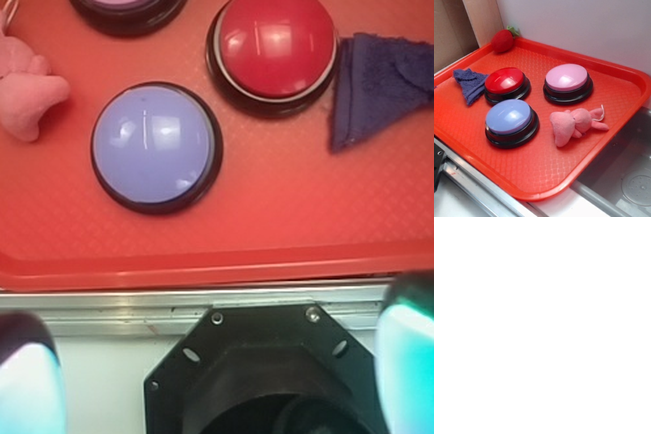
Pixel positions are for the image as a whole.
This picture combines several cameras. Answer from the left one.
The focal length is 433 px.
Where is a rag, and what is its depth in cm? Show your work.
Position in the image: (399, 84)
Edge pixels: (382, 37), (415, 111)
Apparent size = sqrt((415 - 382)^2 + (111 - 37)^2) = 81 px
True size: about 5.2 cm
Distance from the camera = focal length * true size / apparent size = 433 * 5.2 / 81 = 27.8 cm
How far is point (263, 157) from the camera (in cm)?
28.4
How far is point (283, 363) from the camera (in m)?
0.23
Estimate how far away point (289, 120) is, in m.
0.28
